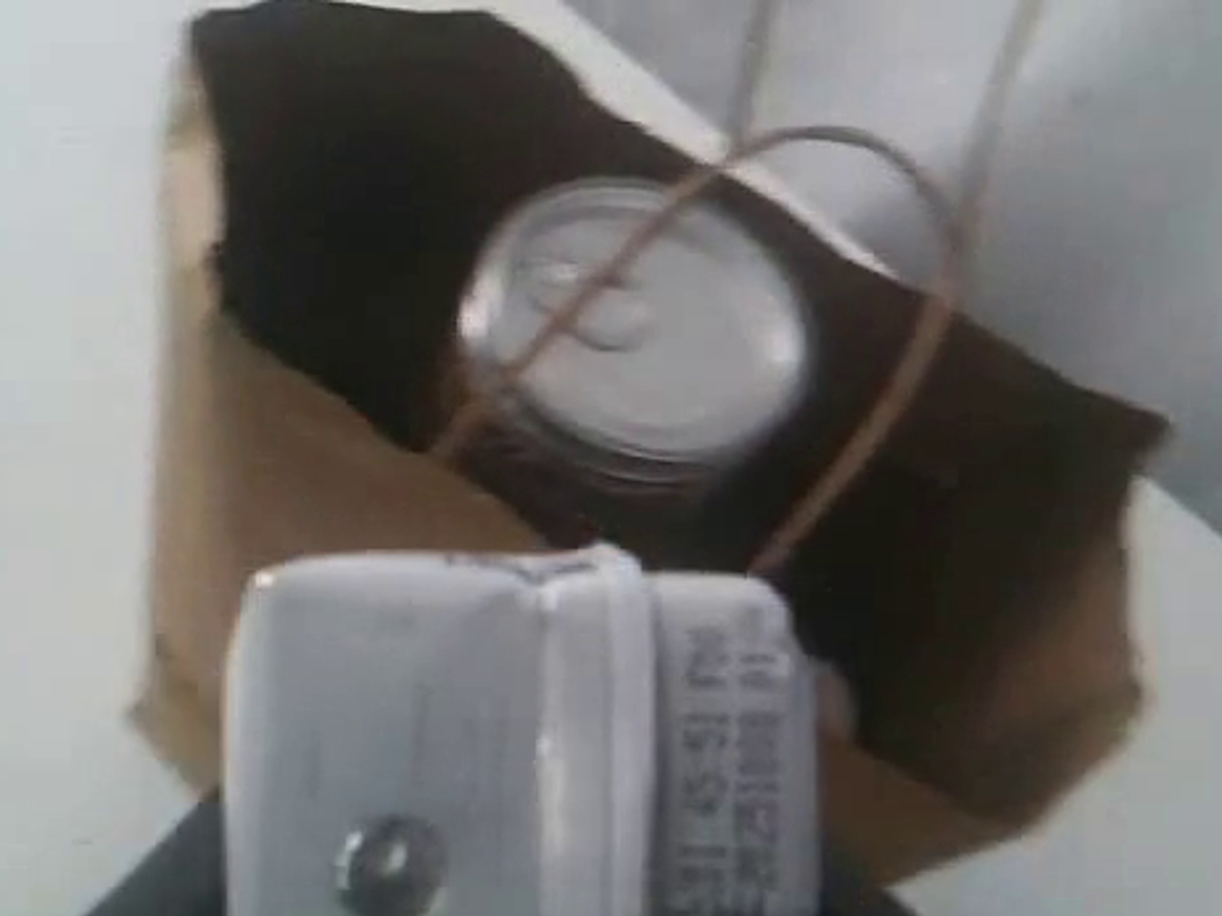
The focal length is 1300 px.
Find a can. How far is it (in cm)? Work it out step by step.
Location: (679, 370)
Opposite edges: (493, 236), (728, 471)
Apparent size = √((728 − 493)² + (471 − 236)²) = 332 px
Real size ≈ 7.6 cm
Distance = focal length × real size / apparent size = 1300 × 7.6 / 332 = 29.8 cm
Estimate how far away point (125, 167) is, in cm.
65.9
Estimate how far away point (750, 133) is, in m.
0.851
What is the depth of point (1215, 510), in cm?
77.8
